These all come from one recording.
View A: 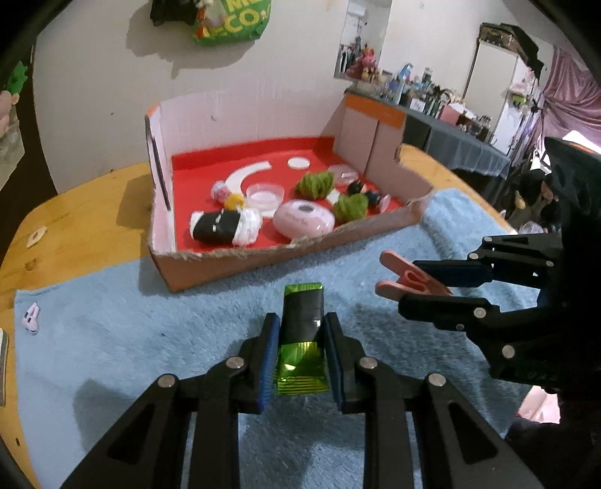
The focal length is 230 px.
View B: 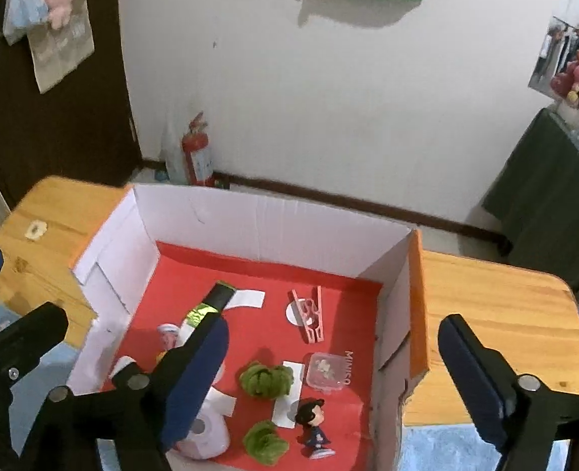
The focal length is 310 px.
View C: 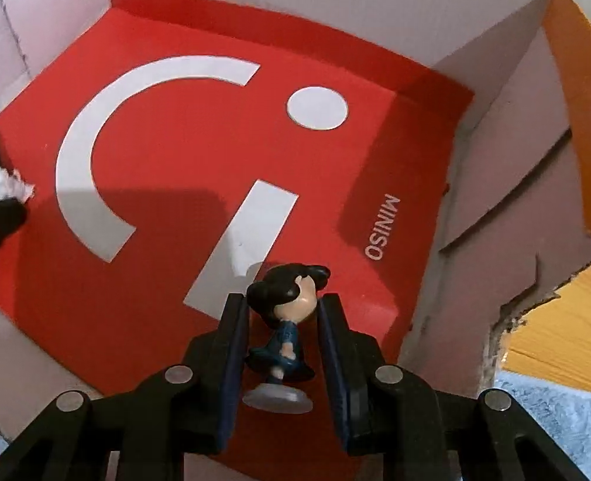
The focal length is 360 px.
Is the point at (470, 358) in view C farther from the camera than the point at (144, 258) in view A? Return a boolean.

false

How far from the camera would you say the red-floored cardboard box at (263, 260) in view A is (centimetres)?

17.1 cm

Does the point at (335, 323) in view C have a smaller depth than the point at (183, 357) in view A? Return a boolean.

true

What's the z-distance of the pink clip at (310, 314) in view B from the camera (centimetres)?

30.8 cm

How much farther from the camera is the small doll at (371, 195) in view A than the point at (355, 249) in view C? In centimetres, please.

8.4 cm

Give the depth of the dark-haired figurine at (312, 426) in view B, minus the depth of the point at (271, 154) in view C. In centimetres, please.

5.1 cm

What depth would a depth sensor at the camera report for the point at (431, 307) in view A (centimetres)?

10.6 cm

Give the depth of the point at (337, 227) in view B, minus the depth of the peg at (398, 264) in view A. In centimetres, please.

13.1 cm

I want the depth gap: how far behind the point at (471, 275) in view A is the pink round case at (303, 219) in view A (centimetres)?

6.7 cm

